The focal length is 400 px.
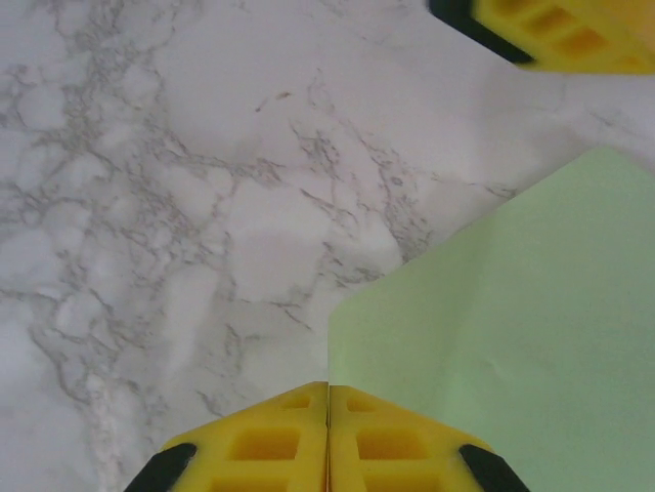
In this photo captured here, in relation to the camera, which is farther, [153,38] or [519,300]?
[153,38]

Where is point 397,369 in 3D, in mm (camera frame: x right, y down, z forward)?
(23, 40, 134)

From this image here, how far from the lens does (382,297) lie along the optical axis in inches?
5.79

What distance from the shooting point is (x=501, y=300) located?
14.5cm

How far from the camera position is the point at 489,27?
99 millimetres

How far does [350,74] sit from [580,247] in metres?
0.140

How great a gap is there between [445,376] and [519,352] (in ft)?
0.090

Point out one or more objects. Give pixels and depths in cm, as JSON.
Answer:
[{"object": "paper", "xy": [512, 328], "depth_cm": 14.0}]

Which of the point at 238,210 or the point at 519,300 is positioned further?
the point at 238,210

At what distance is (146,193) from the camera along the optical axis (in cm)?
17.7

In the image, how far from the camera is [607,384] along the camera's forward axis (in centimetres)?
13.0

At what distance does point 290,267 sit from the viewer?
0.512 ft

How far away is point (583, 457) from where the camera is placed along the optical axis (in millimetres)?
119

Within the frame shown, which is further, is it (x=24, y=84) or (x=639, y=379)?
(x=24, y=84)

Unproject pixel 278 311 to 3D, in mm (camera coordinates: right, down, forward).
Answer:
(-18, 22, 147)

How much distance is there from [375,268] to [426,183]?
0.048 metres

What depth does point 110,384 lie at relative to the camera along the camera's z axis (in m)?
0.135

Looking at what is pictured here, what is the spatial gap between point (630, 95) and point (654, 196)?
0.065 meters
